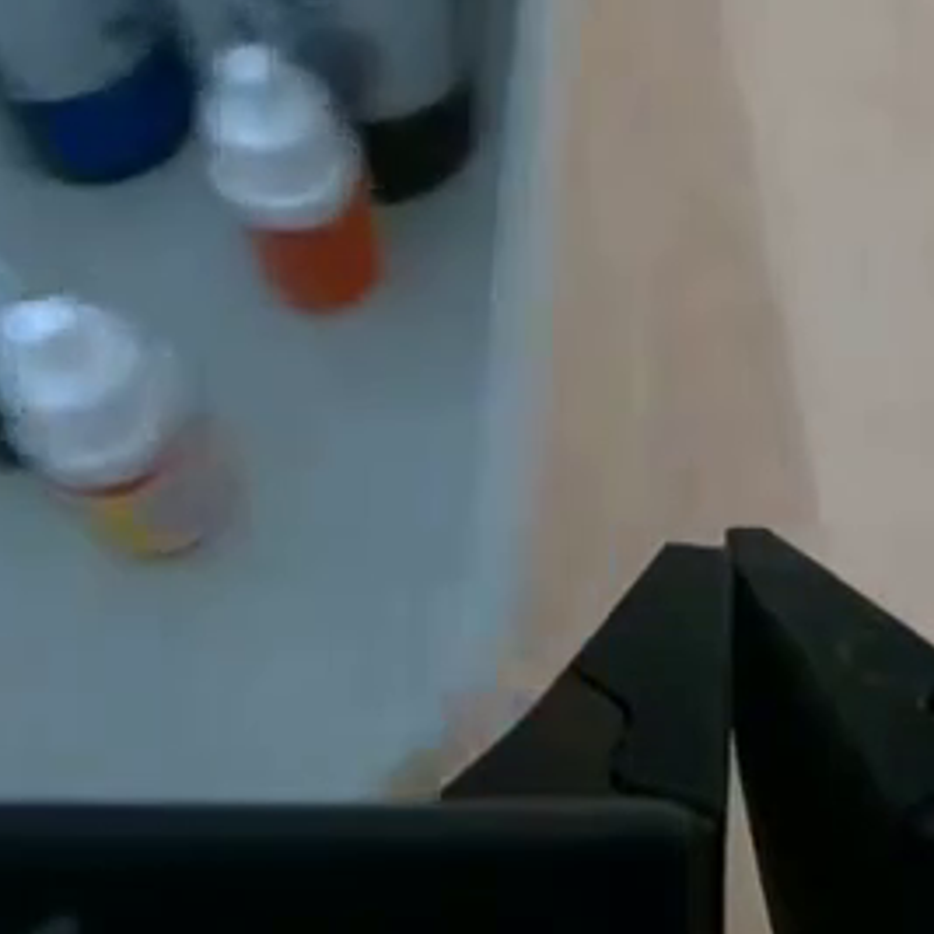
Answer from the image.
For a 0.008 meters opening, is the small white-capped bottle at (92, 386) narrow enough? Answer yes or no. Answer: no
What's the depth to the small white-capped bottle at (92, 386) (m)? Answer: 0.13 meters
